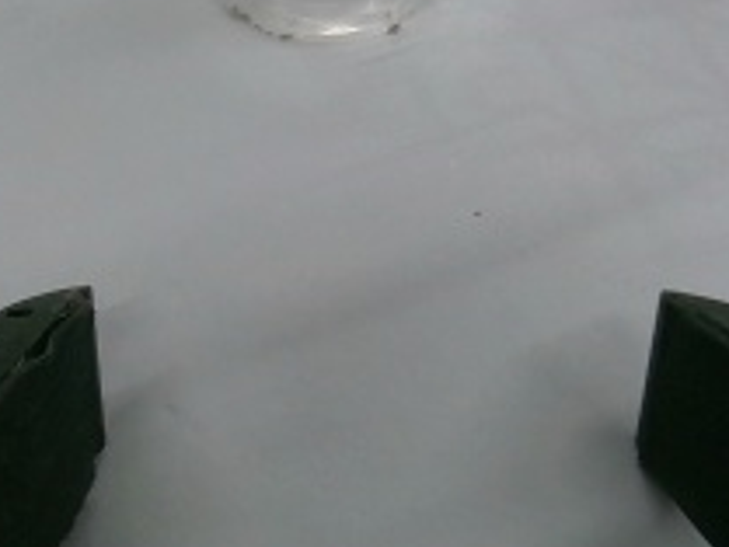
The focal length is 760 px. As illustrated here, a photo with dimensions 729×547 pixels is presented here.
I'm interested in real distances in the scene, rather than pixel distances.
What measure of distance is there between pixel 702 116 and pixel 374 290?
0.069 metres

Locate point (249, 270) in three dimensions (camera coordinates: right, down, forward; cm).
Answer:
(-1.8, 0.0, 11.7)

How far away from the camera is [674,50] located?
147mm

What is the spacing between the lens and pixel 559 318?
0.381 ft

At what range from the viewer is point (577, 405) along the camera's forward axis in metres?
0.109

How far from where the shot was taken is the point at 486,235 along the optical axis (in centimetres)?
12.3

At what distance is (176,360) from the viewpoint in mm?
108

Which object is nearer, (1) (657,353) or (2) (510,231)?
(1) (657,353)

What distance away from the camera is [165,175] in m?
0.124

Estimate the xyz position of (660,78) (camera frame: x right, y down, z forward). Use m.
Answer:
(0.053, -0.035, 0.143)

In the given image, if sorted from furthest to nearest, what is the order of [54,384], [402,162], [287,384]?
[402,162] > [287,384] > [54,384]

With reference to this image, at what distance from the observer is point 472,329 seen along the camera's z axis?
0.114 meters

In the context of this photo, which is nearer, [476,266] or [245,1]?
[476,266]

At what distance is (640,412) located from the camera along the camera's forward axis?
0.360 feet

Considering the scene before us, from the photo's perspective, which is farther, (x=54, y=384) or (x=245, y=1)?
(x=245, y=1)

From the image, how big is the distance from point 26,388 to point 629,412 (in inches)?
3.18

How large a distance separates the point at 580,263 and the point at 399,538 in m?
0.052

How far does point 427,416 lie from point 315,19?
0.080m

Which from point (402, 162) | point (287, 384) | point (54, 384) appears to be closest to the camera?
point (54, 384)

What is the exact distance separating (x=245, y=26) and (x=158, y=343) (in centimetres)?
6.7

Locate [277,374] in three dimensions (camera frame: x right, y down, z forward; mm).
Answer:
(-13, 15, 108)

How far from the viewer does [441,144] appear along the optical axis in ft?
0.433

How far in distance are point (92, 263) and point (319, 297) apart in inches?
1.42
